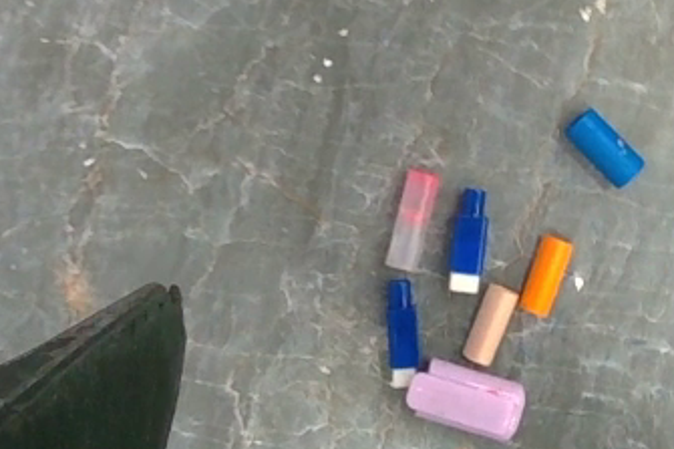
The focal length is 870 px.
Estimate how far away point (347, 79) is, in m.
0.344
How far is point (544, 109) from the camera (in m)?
0.345
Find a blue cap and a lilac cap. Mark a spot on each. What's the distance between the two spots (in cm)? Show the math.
Blue cap: at (616, 160), depth ~ 33.3 cm
Lilac cap: at (463, 399), depth ~ 33.1 cm
Gap across the image ~ 10.8 cm
Depth gap = 33.3 - 33.1 = 0.2 cm
Total distance = sqrt(gap across the image**2 + depth gap**2) = sqrt(10.8**2 + 0.2**2) = 10.8 cm
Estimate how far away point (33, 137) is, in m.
0.342
